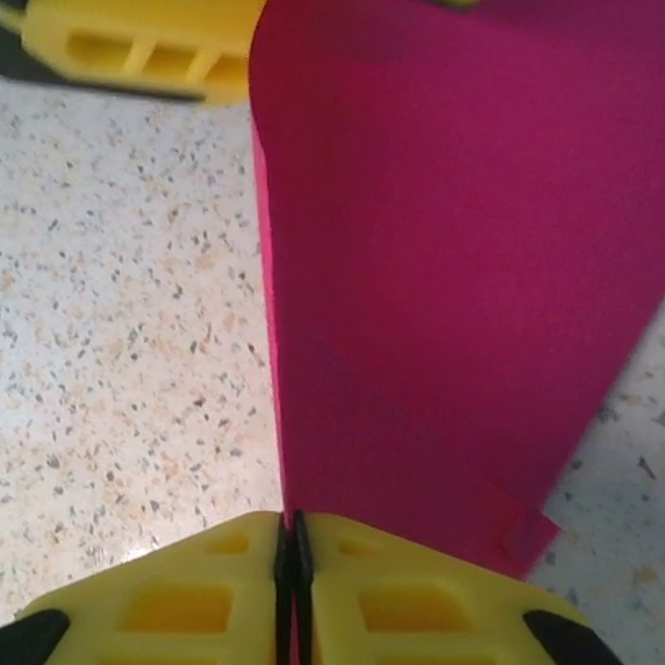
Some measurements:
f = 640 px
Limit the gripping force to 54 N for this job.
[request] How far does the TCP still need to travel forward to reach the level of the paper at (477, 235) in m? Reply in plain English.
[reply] That'd be 0.061 m.
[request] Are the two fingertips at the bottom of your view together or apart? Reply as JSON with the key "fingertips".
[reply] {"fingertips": "together"}
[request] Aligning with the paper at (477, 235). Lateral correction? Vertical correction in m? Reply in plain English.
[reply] 0.040 m to the right and 0.026 m up should do it.
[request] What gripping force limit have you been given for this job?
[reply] 54 N
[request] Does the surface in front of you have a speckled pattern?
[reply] Yes, it does.
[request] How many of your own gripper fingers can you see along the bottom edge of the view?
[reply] Two fingers.
